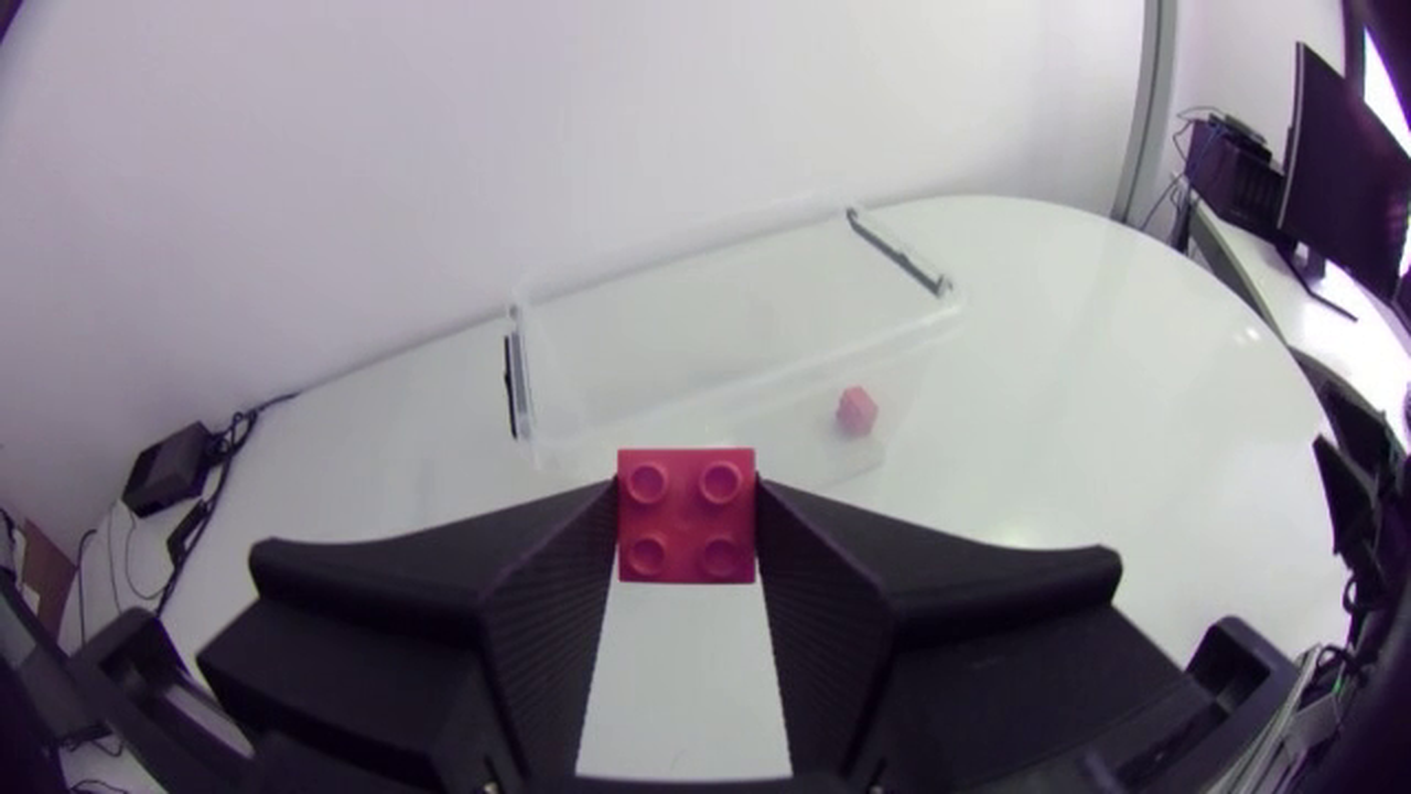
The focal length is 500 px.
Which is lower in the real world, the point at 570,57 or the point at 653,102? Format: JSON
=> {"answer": "point at 653,102"}
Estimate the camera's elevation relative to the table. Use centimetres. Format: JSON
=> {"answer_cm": 35.4}
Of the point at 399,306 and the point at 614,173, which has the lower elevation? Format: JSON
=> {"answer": "point at 399,306"}
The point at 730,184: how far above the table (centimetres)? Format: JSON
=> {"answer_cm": 9.0}
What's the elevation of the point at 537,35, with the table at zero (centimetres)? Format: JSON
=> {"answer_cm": 33.6}
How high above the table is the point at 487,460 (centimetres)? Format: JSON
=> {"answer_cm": 0.0}
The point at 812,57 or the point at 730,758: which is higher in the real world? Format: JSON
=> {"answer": "point at 812,57"}
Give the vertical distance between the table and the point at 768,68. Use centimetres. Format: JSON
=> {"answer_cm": 24.2}
